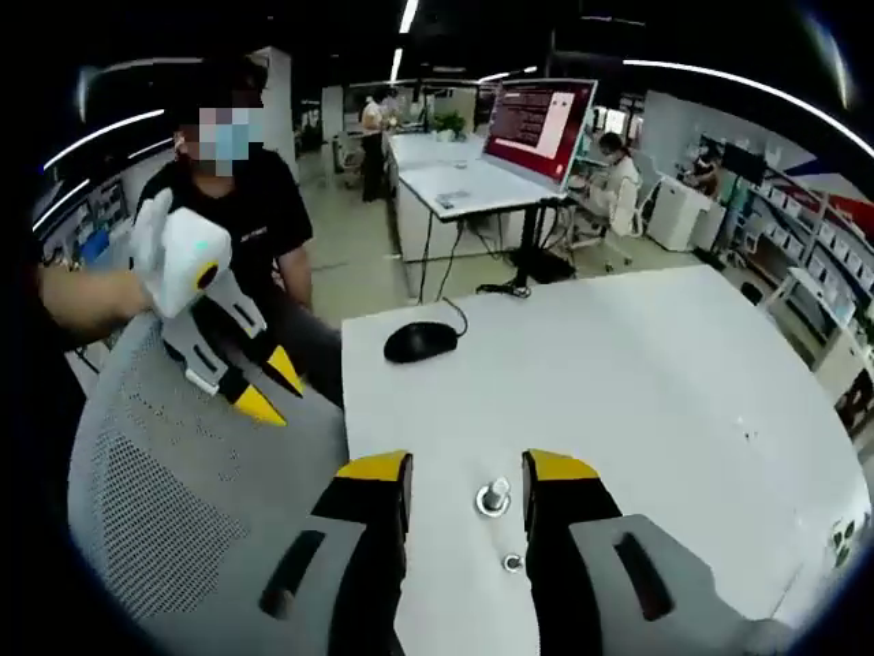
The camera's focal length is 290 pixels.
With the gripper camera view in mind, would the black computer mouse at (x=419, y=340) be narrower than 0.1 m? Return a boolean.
true
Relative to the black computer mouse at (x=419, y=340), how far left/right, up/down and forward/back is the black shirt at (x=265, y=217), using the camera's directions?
left 0.444 m, then up 0.304 m, then forward 0.178 m
